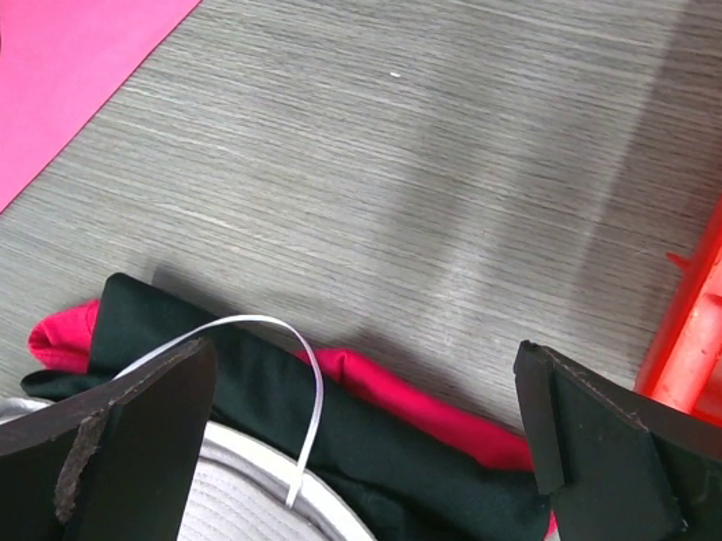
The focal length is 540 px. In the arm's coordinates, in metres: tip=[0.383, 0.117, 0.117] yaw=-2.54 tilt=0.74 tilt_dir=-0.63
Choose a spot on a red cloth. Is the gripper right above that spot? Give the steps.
Red cloth: at (62, 337)
Going straight down, the gripper lands at: (435, 291)
Error right in the picture ≈ -0.213 m
Error up in the picture ≈ -0.037 m
Picture right, in the arm's axes = (cos(yaw), sin(yaw)) = (cos(-2.54), sin(-2.54)) = (-0.824, -0.566)
Picture up, in the arm's axes = (-sin(yaw), cos(yaw)) = (0.566, -0.824)
Move = error right × picture right + error up × picture up = -0.213 × (-0.824, -0.566) + (-0.037) × (0.566, -0.824) = (0.155, 0.151) m
New position = tip + move = (0.383, 0.117) + (0.155, 0.151) = (0.538, 0.268) m
Length of the move = √(0.155² + 0.151²) = 0.216 m
Lined up (within 0.02 m)? 0.216 ≥ 0.02, so no
